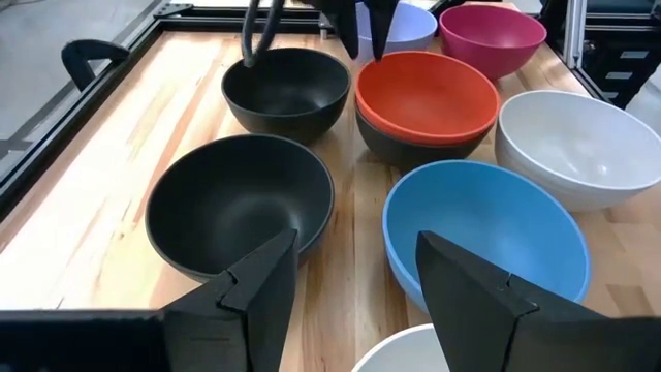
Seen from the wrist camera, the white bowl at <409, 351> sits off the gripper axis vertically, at 4 inches down.
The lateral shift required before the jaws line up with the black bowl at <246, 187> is 4 inches to the left.
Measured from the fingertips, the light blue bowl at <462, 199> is 9 inches away.
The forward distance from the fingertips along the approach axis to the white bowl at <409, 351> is 2 inches.
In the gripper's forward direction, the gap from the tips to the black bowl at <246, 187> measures 9 inches.
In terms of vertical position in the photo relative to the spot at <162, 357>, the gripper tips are further up.
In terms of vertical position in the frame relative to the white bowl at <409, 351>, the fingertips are further up.
